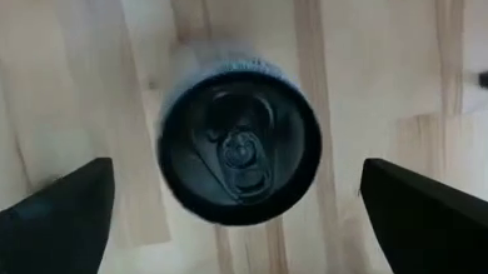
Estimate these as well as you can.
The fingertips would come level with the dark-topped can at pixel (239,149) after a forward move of 2.5 centimetres.
